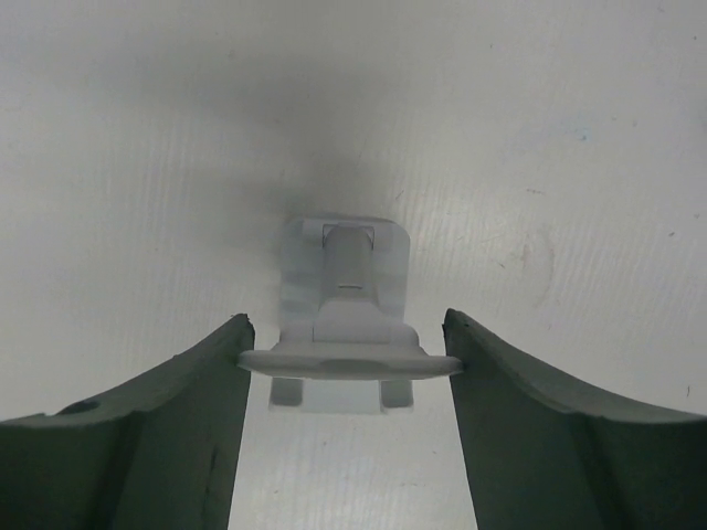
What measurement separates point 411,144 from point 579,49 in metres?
0.098

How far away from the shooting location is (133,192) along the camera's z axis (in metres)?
0.220

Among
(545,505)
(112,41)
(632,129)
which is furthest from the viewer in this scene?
(632,129)

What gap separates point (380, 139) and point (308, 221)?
0.185 feet

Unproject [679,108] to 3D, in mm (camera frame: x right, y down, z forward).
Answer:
(173, -86, 227)

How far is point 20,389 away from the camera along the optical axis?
24.1 cm

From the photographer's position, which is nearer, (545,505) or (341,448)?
(545,505)

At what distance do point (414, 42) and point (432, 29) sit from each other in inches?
0.42

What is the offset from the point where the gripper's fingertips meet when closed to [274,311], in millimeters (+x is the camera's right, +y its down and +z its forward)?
(-43, 5, 90)

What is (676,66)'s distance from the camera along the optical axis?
222 millimetres

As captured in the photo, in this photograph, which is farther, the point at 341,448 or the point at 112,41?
the point at 341,448

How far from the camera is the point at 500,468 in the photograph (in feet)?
0.304

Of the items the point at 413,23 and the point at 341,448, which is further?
the point at 341,448

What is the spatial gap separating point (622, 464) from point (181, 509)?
0.254 ft

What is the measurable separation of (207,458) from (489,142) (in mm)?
199

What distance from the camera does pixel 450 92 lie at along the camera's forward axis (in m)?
0.218

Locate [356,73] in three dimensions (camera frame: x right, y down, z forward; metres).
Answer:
(0.001, -0.098, 0.214)

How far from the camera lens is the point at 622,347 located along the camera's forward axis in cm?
25.7

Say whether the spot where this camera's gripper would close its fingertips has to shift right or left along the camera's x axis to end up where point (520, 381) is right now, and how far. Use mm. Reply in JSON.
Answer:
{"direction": "right", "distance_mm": 34}

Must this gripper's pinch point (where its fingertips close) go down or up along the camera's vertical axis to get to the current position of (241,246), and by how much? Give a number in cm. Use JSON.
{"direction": "up", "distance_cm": 3.0}

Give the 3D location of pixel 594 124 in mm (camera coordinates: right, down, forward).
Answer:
(127, -78, 226)

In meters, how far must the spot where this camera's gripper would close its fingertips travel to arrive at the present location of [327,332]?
0.012

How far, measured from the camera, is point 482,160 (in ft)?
0.745

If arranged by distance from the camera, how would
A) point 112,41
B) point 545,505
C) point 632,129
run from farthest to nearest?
point 632,129
point 112,41
point 545,505

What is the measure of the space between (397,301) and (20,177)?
0.672 ft

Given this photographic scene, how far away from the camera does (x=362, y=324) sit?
144mm

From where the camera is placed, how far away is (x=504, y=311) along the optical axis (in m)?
0.247
